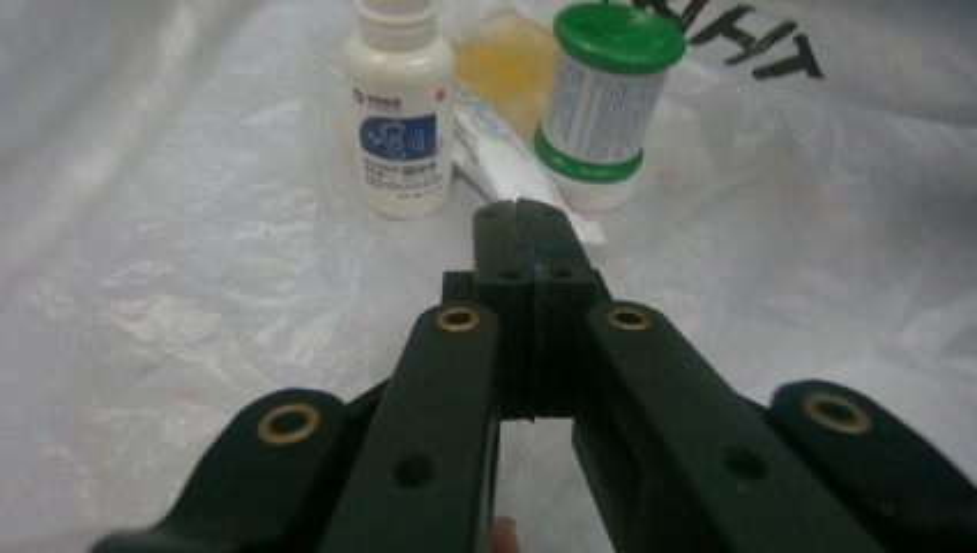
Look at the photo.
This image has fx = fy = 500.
Question: How much is the width of the blue label?
Answer: ~0.012 m.

Question: Can you measure the white dropper bottle at (397, 56) to the green cap at (625, 40)?
Answer: ~0.068 m.

Question: how long the blue label is?
Answer: ~0.022 m.

Question: At what distance from the camera does the green cap at (625, 40) appear?
Answer: ~0.150 m.

